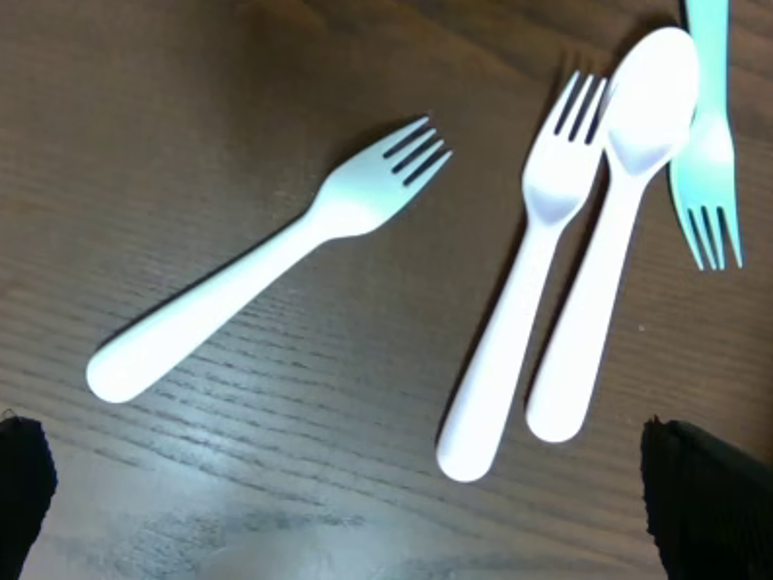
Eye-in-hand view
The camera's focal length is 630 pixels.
Which direction, right or left, do you sweep the white plastic fork seen at 561,164 to get it closer to the gripper, as the camera sees it? left
Putting the teal plastic fork seen at 699,172 and the white plastic fork seen at 561,164 in a lunchbox without changing their sideways order in the image, on which side does the teal plastic fork seen at 699,172 end up: right or left? right
